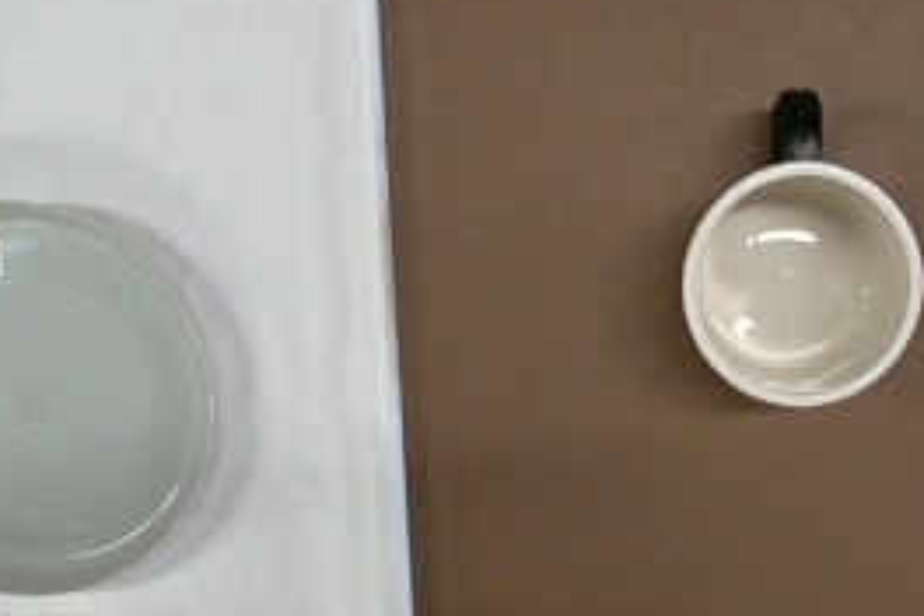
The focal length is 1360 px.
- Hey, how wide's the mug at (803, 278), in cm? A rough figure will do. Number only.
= 10
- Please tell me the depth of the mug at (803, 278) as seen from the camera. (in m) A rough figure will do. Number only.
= 0.61
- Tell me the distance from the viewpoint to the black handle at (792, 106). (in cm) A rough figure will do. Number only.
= 58
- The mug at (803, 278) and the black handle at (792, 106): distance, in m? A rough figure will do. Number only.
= 0.08
